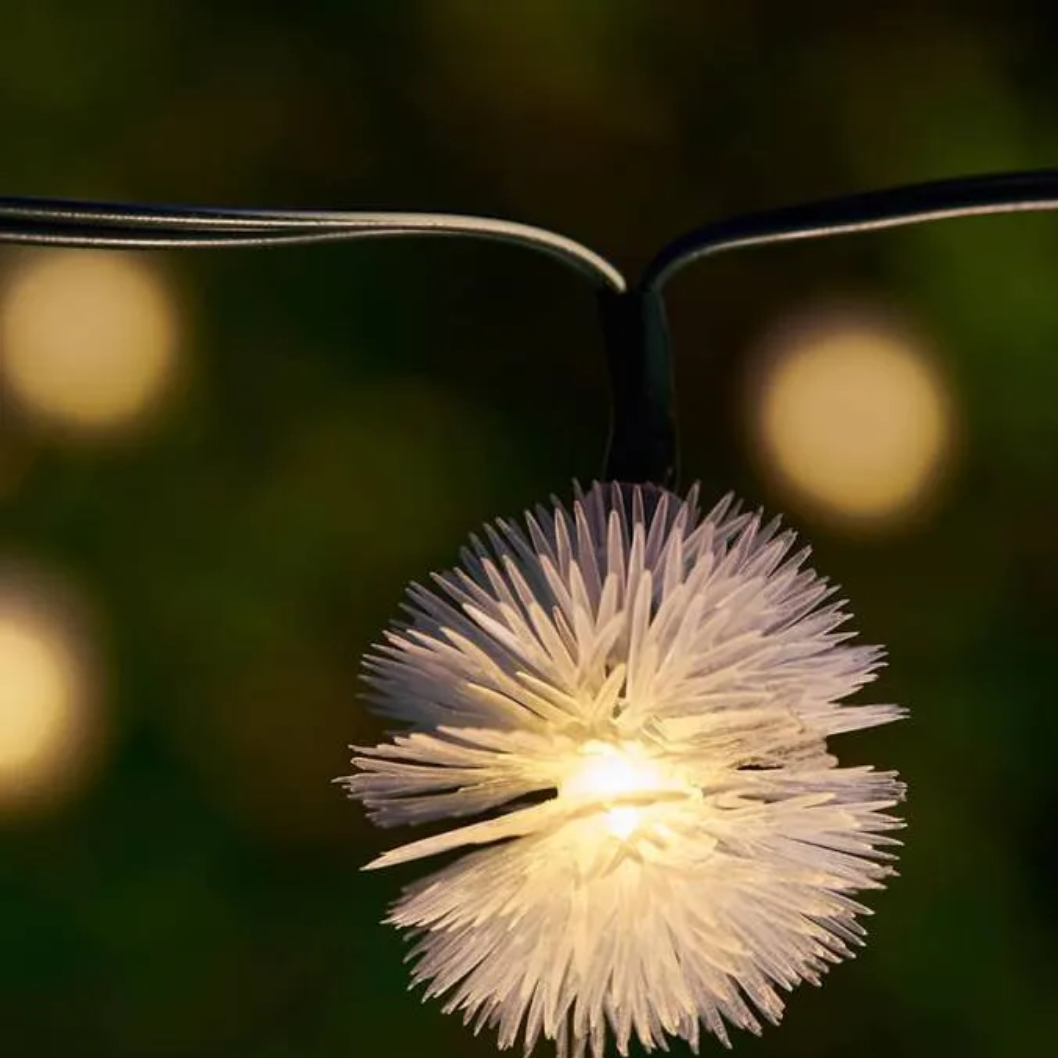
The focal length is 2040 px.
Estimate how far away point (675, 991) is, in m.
0.151
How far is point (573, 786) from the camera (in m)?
0.149
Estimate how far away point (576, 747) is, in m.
0.149
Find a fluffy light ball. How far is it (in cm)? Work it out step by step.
Pixel: (626, 775)
Edge pixels: (622, 1052), (631, 489)
Span in pixels = √((631 − 622)² + (1052 − 489)²) = 563 px
Real span ≈ 4.1 cm
Distance from the camera = focal length × real span / span in pixels = 2040 × 4.1 / 563 = 14.9 cm
